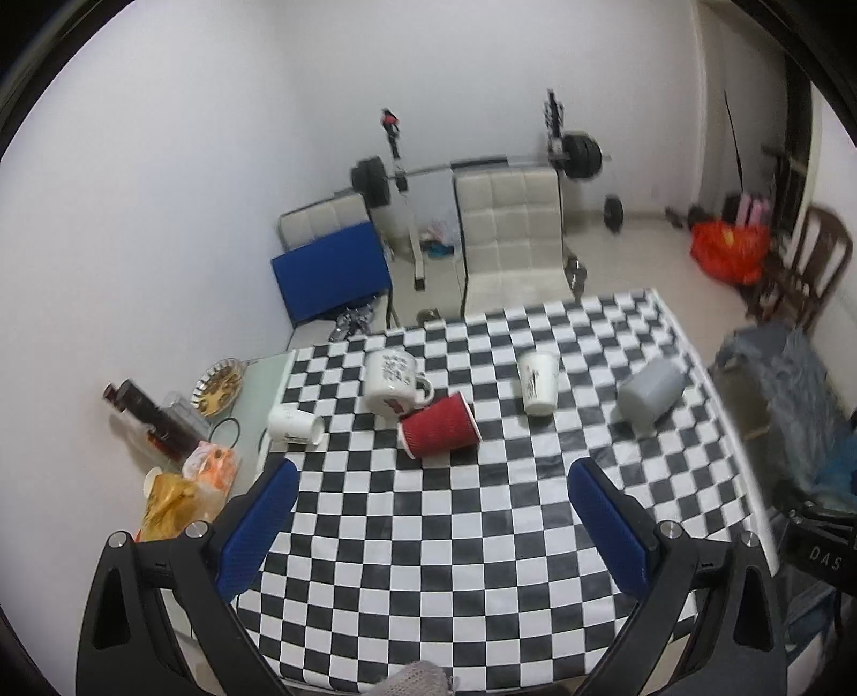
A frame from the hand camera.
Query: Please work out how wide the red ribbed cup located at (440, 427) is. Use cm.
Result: 7.7 cm
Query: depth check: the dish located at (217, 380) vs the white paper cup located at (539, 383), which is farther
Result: the dish
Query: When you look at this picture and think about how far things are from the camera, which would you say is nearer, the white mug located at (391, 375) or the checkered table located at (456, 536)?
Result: the checkered table
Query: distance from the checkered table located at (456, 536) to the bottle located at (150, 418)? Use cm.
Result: 58.9 cm
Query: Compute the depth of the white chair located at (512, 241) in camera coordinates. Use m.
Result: 1.216 m
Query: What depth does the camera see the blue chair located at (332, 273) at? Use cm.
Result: 126.6 cm
